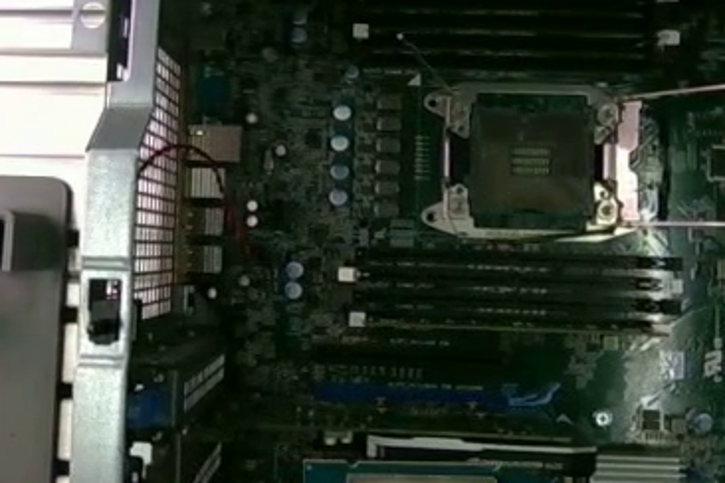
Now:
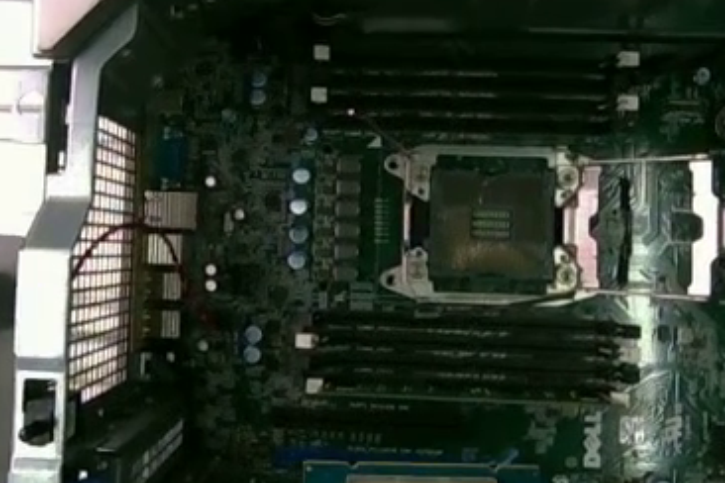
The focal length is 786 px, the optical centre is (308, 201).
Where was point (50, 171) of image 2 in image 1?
[111, 80]
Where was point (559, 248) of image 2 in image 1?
[599, 184]
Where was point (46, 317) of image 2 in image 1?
[113, 216]
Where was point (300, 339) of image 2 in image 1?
[342, 273]
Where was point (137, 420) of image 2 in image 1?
[184, 347]
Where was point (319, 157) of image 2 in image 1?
[360, 95]
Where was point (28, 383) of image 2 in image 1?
[93, 283]
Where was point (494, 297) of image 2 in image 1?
[534, 233]
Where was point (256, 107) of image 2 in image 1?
[296, 46]
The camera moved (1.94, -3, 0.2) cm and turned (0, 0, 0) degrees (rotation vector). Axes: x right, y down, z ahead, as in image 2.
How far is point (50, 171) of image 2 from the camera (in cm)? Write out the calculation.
Same point in image 1: (111, 80)
Lens distortion: small
Without the rotation = (111, 80) rotated by (0, 0, 0) degrees = (111, 80)
Shift in y = 80 - 171 = -91 px
Pixels from centre = 80 - 201 = -121 px
Depth = (focal length × move down - pixels from centre × move ahead) / shift = (786 × (-3) - (-121) × 0.2) / (-91) = (-2358 - (-24.2)) / (-91) = -2333.8 / (-91) = 25.6 cm
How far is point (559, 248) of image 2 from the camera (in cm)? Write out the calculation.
Same point in image 1: (599, 184)
Lens distortion: small
Without the rotation = (599, 184) rotated by (0, 0, 0) degrees = (599, 184)
Shift in y = 184 - 248 = -64 px
Pixels from centre = 184 - 201 = -17 px
Depth = (focal length × move down - pixels from centre × move ahead) / shift = (786 × (-3) - (-17) × 0.2) / (-64) = (-2358 - (-3.4)) / (-64) = -2354.6 / (-64) = 36.8 cm
